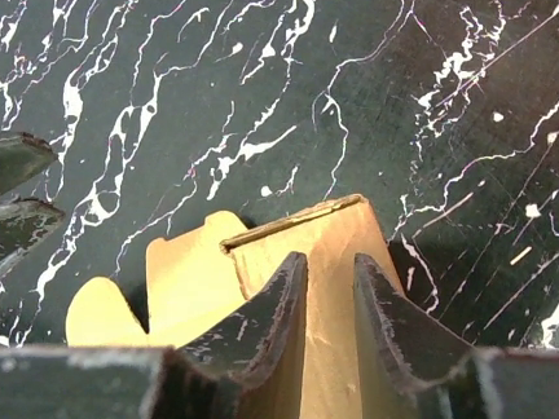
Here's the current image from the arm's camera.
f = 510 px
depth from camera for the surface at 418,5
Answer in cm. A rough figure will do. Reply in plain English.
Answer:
It's about 26 centimetres away.
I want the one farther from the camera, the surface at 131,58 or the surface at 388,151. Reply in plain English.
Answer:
The surface at 131,58 is farther.
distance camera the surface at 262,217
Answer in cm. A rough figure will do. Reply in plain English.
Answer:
About 28 centimetres from the camera.
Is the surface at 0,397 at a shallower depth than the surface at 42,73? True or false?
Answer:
True
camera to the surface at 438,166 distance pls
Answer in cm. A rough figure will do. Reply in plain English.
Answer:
24 centimetres from the camera.
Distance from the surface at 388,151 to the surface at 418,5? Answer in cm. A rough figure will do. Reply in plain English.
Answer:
Looks like 8 centimetres.
